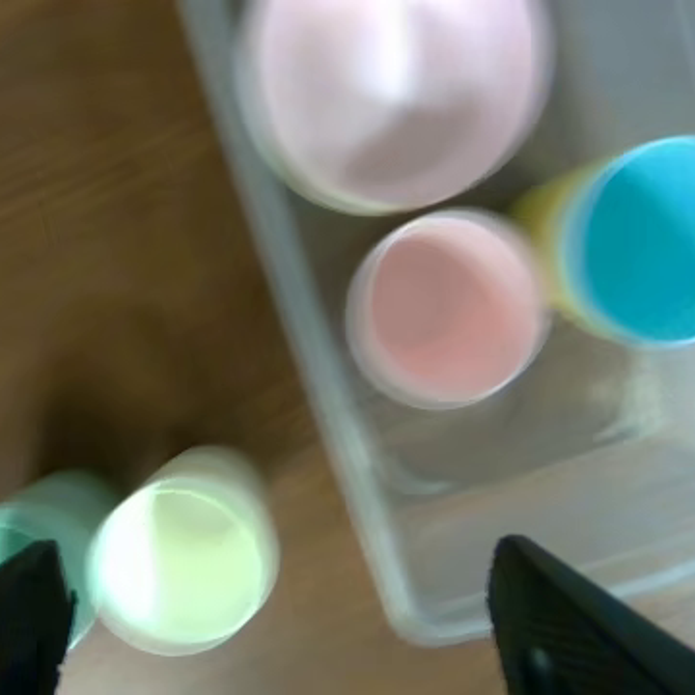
For a 7 inches opening, is the pink cup at (448, 317) narrow enough? (yes/no) Answer: yes
